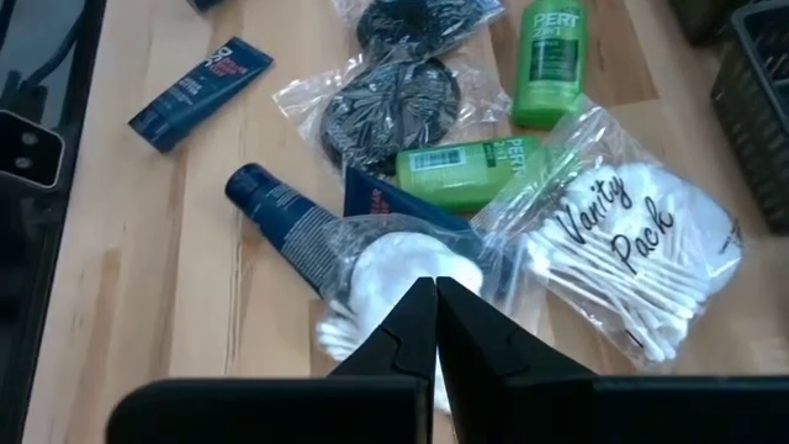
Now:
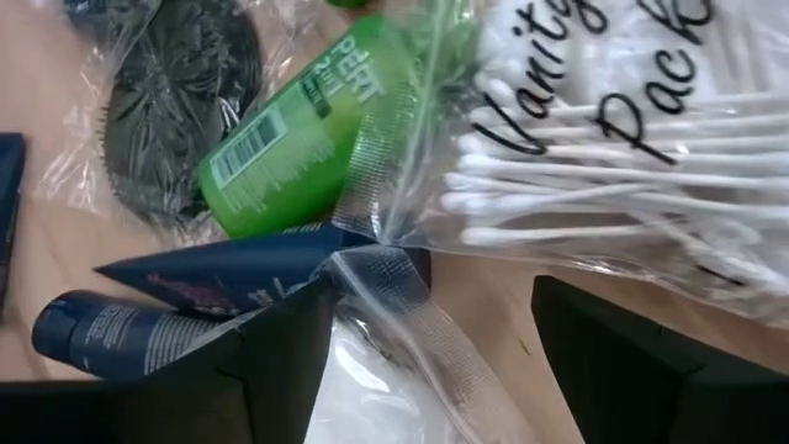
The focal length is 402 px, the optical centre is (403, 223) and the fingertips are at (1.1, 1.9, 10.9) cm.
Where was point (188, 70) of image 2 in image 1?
[415, 101]
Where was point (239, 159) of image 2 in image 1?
[430, 162]
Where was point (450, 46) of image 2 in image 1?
[561, 176]
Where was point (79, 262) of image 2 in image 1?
[256, 149]
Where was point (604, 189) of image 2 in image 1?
[601, 273]
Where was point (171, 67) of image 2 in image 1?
[405, 93]
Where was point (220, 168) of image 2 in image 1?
[415, 161]
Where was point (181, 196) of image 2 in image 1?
[369, 157]
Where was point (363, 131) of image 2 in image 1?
[506, 185]
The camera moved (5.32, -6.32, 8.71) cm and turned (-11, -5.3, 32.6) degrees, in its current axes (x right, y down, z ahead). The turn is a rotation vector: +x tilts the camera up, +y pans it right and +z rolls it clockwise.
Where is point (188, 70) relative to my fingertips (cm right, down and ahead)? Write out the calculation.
In image 1: (415, 101)
Lens distortion: small
Corrected for the turn = (415, 101) rotated by (11, 5.3, -32.6) degrees = (357, 18)
Shift in x = 357 - 188 = 169 px
Pixels from centre = 357 - 403 = -46 px
Depth = (focal length * move right - pixels from centre * move ahead) / shift = (402 * 5.32 - (-46) * 8.71) / 169 = (2138.64 - (-400.66)) / 169 = 2539.3 / 169 = 15.0 cm
Right of the camera = (x - centre x) * depth / focal length = (188 - 403) * 15.0 / 402 = -8.0 cm
Down from the camera = (y - centre y) * depth / focal length = (70 - 223) * 15.0 / 402 = -5.7 cm
Offset = (right, down, depth) - fingertips = (-8.0, -5.7, 15.0) - (1.1, 1.9, 10.9) = (-9.1, -7.6, 4.1) cm
Between the fingers? no
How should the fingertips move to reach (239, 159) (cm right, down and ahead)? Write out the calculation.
In image 1: (430, 162)
Lens distortion: small
Corrected for the turn = (430, 162) rotated by (11, 5.3, -32.6) degrees = (406, 67)
Shift in x = 406 - 239 = 167 px
Pixels from centre = 406 - 403 = 3 px
Depth = (focal length * move right - pixels from centre * move ahead) / shift = (402 * 5.32 - 3 * 8.71) / 167 = (2138.64 - 26.13) / 167 = 2112.51 / 167 = 12.6 cm
Right of the camera = (x - centre x) * depth / focal length = (239 - 403) * 12.6 / 402 = -5.1 cm
Down from the camera = (y - centre y) * depth / focal length = (159 - 223) * 12.6 / 402 = -2.0 cm
Offset = (right, down, depth) - fingertips = (-5.1, -2.0, 12.6) - (1.1, 1.9, 10.9) = (-6.2, -3.9, 1.7) cm
Between the fingers? no
